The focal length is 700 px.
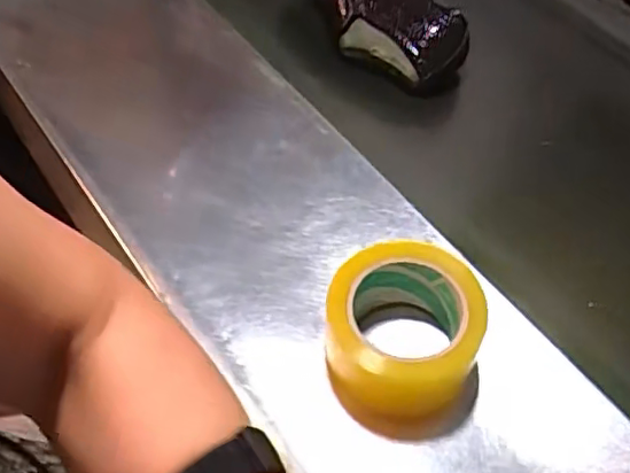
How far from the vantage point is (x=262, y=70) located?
0.697 meters

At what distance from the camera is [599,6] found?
36.45 inches

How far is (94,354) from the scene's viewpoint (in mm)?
288

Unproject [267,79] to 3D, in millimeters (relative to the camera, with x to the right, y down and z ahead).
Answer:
(-46, -155, 692)

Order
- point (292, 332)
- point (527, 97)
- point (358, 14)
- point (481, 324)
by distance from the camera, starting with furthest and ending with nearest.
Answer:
point (527, 97)
point (358, 14)
point (292, 332)
point (481, 324)

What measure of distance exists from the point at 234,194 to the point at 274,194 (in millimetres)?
36

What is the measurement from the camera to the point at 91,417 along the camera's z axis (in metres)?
0.292

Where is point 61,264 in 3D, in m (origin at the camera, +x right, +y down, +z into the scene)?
(-0.103, 0.011, 0.287)

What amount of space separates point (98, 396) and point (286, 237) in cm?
31.0

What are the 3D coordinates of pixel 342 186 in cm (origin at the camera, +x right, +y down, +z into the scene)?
(2.5, -4.4, 61.2)

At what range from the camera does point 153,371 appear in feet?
0.972

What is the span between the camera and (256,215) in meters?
0.597

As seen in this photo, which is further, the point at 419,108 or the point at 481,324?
the point at 419,108

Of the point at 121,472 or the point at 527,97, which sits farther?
the point at 527,97

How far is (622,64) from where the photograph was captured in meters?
0.850

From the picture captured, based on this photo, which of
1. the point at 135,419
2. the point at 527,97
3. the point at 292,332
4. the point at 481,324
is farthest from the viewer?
the point at 527,97

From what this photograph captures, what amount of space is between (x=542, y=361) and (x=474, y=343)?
0.243 feet

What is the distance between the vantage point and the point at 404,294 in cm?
53.4

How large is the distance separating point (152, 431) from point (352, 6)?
0.581 m

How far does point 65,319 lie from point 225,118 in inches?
16.68

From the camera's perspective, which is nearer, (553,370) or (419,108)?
(553,370)

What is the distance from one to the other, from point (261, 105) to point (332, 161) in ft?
0.384

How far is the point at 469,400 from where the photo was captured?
1.642ft
